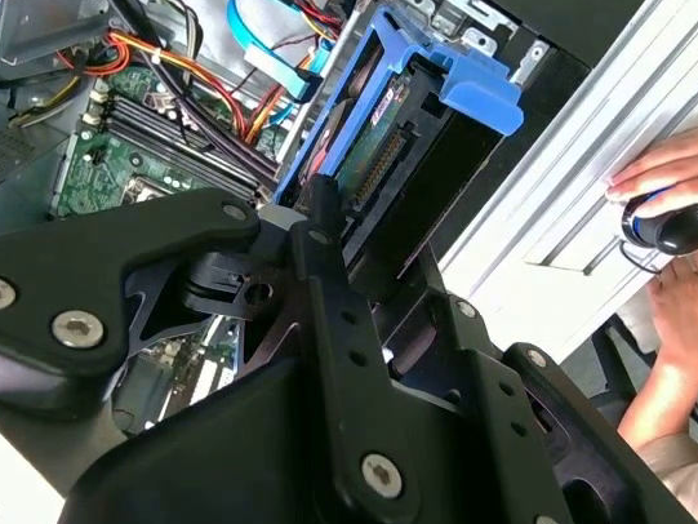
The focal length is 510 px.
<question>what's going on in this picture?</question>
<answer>A black gripper is over an open computer case with a circuit board, cables and a blue bracket inside, while a person's hands hold a black object off to the right.</answer>
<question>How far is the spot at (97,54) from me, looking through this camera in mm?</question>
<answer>352mm</answer>
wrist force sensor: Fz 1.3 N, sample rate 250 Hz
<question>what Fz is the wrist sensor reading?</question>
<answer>1.3 N</answer>
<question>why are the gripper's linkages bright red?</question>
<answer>They're not red, they're black.</answer>
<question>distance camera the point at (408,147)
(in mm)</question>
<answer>129mm</answer>
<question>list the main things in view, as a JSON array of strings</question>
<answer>["black gripper", "open computer case", "green circuit board", "blue bracket", "cables", "person's hands", "black handheld object"]</answer>
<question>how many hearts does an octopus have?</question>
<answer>An octopus has three hearts.</answer>
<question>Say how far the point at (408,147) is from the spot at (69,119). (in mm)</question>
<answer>383mm</answer>
